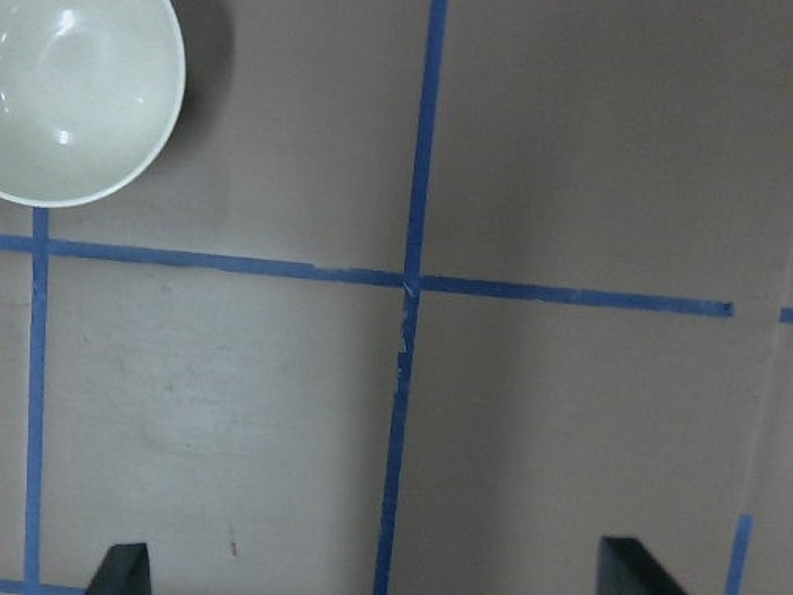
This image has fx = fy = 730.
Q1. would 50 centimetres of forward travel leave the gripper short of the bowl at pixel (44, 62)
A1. Nope

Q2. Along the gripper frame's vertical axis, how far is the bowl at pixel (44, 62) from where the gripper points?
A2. 16.7 centimetres up

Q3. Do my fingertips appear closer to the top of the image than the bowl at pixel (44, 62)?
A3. Nope

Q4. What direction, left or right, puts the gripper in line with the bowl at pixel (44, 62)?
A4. Left

